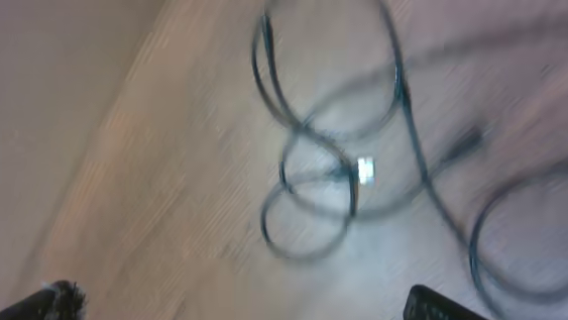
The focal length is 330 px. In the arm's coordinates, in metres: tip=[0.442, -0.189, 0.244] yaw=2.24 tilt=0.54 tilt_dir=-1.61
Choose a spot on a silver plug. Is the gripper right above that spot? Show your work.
Silver plug: pixel (363, 171)
Spot straight below the gripper: (354, 195)
Gap right in the picture ≈ 0.008 m
Gap up in the picture ≈ 0.024 m
Picture right, in the arm's axes = (cos(yaw), sin(yaw)) = (cos(2.24), sin(2.24)) = (-0.620, 0.784)
Picture up, in the arm's axes = (-sin(yaw), cos(yaw)) = (-0.784, -0.620)
Move = gap right · picture right + gap up · picture up = 0.008 · (-0.620, 0.784) + 0.024 · (-0.784, -0.620) = (-0.024, -0.009) m
Target = tip + move = (0.442, -0.189) + (-0.024, -0.009) = (0.418, -0.198) m
Length of the move = √((-0.024)² + (-0.009)²) = 0.026 m
Lined up (within 0.02 m)? 0.026 ≥ 0.02, so no
